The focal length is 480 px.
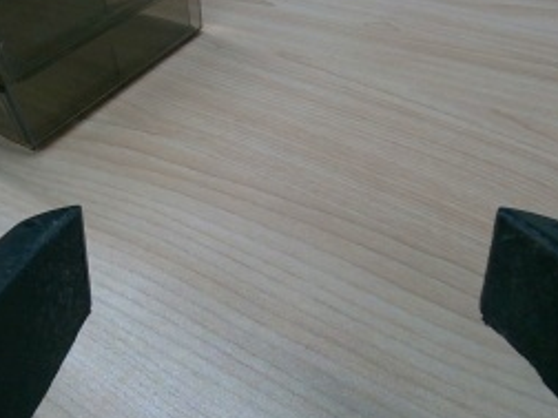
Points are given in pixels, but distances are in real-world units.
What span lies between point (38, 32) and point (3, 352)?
0.168 meters

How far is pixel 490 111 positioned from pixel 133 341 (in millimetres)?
189

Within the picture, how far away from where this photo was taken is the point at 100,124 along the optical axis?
0.228 metres

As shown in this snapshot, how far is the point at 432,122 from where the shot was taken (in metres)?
0.228

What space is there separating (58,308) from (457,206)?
155 mm

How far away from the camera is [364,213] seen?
0.189m

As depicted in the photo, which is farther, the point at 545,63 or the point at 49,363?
the point at 545,63

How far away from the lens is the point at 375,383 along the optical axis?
0.472ft

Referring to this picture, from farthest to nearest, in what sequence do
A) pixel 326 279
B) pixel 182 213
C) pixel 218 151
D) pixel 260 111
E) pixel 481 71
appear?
pixel 481 71 → pixel 260 111 → pixel 218 151 → pixel 182 213 → pixel 326 279

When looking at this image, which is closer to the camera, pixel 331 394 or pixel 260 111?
pixel 331 394

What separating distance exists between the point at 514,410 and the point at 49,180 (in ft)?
0.620

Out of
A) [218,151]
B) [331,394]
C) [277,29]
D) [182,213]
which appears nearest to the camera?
[331,394]

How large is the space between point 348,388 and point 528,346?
2.58 inches

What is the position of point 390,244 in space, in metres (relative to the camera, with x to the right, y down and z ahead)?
(0.040, 0.013, 0.179)

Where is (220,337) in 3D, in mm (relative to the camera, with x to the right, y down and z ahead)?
(-19, 41, 153)

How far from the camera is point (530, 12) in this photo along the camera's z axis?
302 millimetres

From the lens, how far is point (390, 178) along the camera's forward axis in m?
0.203

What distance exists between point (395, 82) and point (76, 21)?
157mm

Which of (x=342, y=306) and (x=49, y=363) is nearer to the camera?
(x=49, y=363)

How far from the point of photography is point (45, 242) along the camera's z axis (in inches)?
3.04

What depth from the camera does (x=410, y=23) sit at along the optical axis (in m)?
0.294

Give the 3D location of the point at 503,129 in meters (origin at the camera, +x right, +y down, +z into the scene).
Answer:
(0.101, -0.036, 0.224)

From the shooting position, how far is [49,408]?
0.449ft
